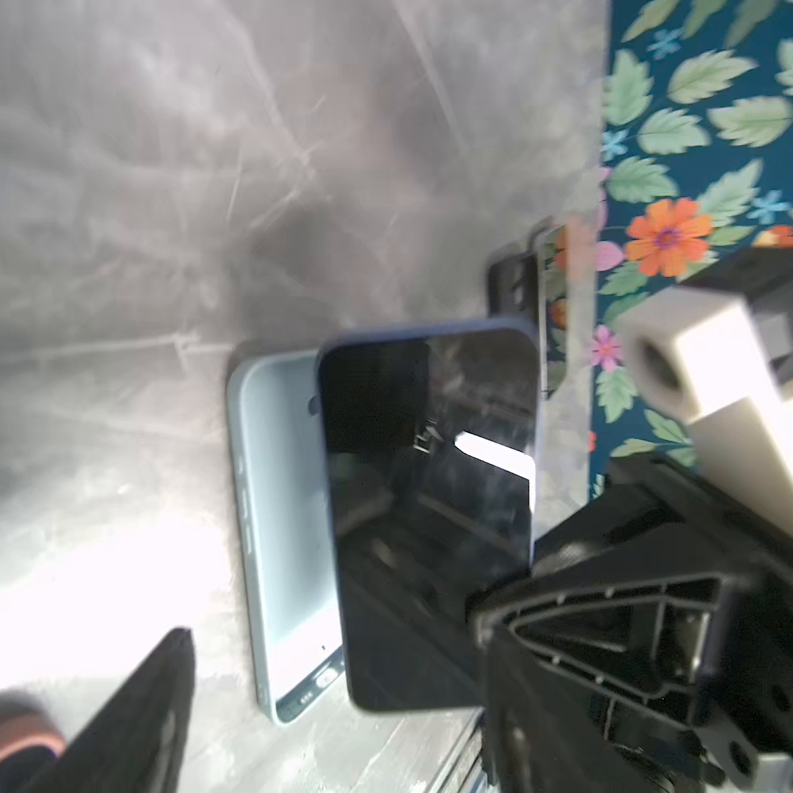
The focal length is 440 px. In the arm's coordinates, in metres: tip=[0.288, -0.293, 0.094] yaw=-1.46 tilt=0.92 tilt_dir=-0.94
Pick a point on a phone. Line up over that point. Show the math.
Phone: at (274, 411)
Where the gripper would land: (152, 554)
Offset right in the picture ≈ 0.051 m
Offset up in the picture ≈ 0.042 m
Picture right, in the arm's axes = (cos(yaw), sin(yaw)) = (cos(-1.46), sin(-1.46)) = (0.111, -0.994)
Picture up, in the arm's axes = (-sin(yaw), cos(yaw)) = (0.994, 0.111)
Move = offset right × picture right + offset up × picture up = 0.051 × (0.111, -0.994) + 0.042 × (0.994, 0.111) = (0.047, -0.046) m
Target = tip + move = (0.288, -0.293) + (0.047, -0.046) = (0.335, -0.339) m
Length of the move = √(0.047² + (-0.046)²) = 0.066 m
Lined up before moving (within 0.02 m)? 0.066 ≥ 0.02, so no
